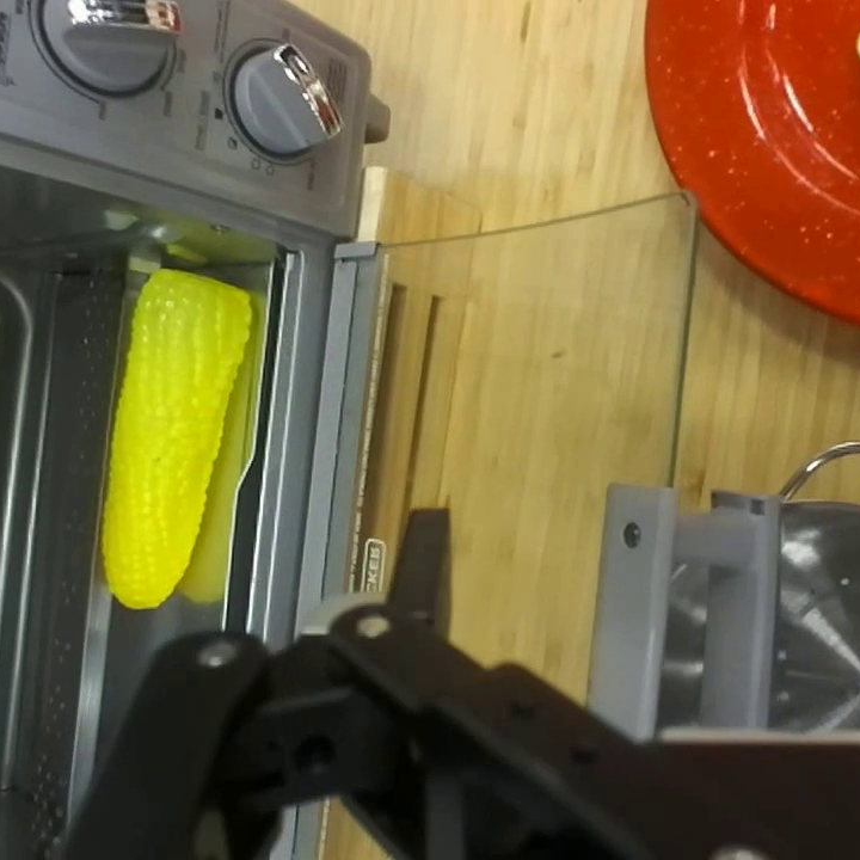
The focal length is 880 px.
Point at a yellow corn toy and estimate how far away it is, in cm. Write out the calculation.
Pixel: (192, 312)
Edge pixels: (124, 605), (202, 277)
Size in the image = √((202 - 124)² + (605 - 277)²) = 337 px
True size ≈ 15.8 cm
Depth = focal length × true size / size in the image = 880 × 15.8 / 337 = 41.3 cm
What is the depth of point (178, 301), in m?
0.378
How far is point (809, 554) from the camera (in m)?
0.248
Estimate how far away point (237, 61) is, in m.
0.312
